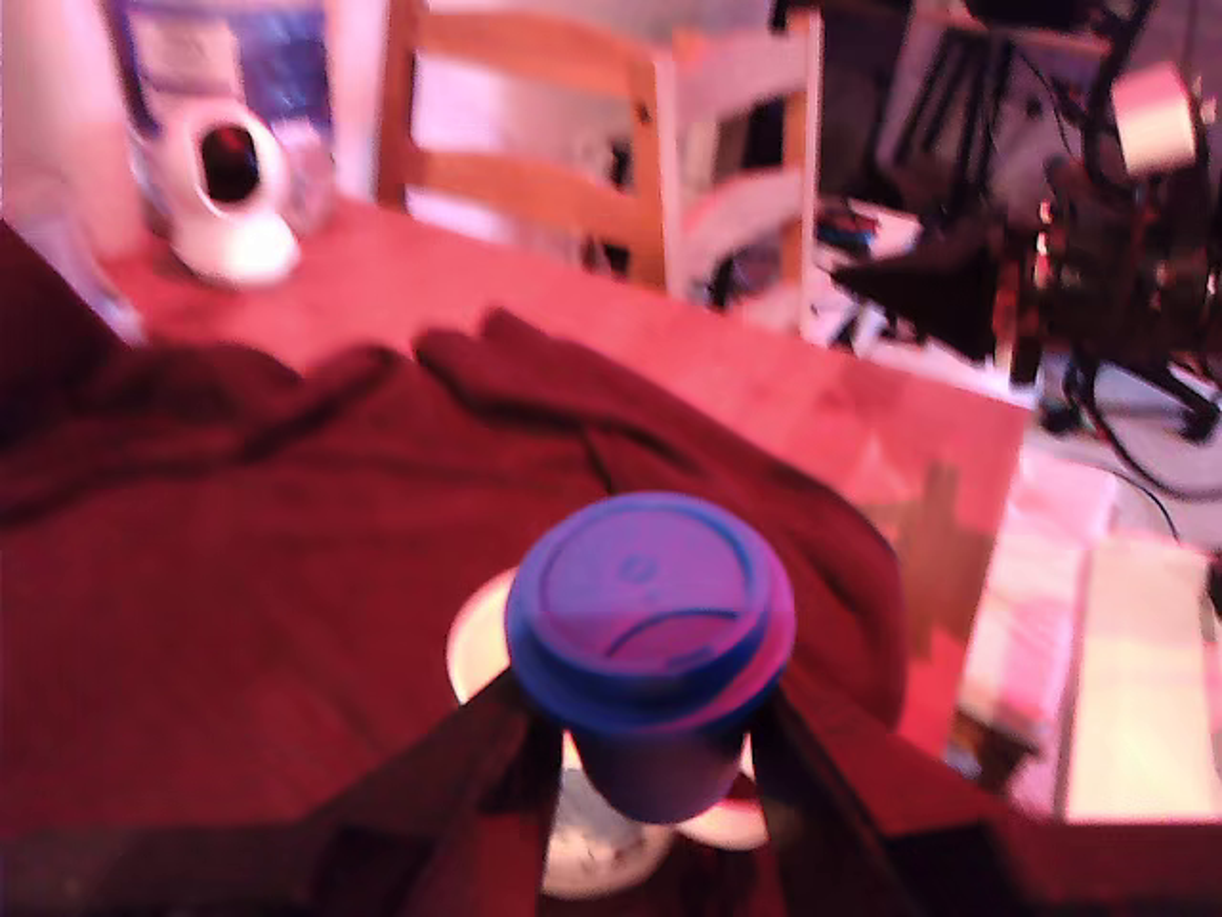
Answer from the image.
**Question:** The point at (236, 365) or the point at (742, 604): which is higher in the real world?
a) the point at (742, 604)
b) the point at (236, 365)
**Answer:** a

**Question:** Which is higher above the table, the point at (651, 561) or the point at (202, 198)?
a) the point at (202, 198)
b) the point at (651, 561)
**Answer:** b

